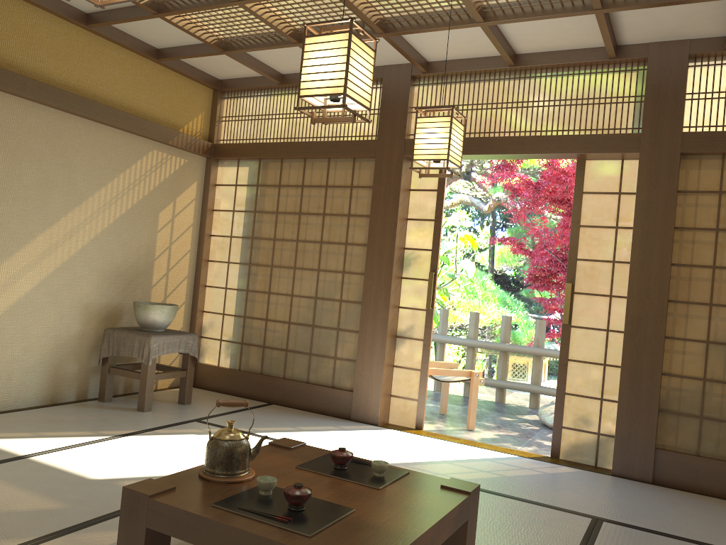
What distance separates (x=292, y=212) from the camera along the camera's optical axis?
5.75 m

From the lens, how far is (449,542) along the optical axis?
255cm

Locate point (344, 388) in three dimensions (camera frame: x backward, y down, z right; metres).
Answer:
(-5.40, 1.00, -0.16)

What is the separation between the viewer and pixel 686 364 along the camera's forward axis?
422 centimetres

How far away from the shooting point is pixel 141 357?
15.9 feet

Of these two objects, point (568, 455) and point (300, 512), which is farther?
point (568, 455)

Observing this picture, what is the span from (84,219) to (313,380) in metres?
2.31

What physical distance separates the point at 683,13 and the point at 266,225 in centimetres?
369

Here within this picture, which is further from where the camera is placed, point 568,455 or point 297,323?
point 297,323

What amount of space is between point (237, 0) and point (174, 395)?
3.32 m

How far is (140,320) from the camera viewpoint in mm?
5047

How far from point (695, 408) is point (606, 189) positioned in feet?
5.36

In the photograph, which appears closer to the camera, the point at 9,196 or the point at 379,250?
the point at 9,196

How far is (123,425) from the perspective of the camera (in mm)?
4384

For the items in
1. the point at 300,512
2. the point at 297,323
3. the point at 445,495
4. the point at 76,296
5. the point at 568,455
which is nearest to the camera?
the point at 300,512

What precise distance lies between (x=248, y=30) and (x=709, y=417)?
428cm

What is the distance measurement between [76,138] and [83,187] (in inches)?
14.9

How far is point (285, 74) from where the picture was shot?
578 cm

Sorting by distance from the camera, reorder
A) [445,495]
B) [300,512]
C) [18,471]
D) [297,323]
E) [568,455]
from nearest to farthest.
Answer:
[300,512] < [445,495] < [18,471] < [568,455] < [297,323]

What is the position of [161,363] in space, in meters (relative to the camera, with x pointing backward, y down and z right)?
(-5.83, 0.84, -1.87)

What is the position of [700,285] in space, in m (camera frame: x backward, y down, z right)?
(-4.21, 0.09, 2.26)

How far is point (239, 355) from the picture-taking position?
5.94 metres

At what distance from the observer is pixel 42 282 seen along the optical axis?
4.71 metres
